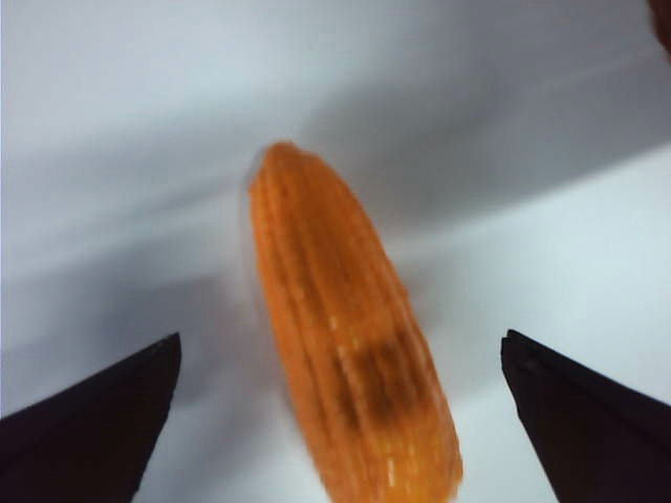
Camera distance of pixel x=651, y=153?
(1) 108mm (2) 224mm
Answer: (2) 224mm
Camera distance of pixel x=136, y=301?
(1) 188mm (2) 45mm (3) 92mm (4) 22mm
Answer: (1) 188mm
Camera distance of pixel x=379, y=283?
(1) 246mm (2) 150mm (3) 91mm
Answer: (2) 150mm
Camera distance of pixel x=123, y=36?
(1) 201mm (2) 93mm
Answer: (1) 201mm
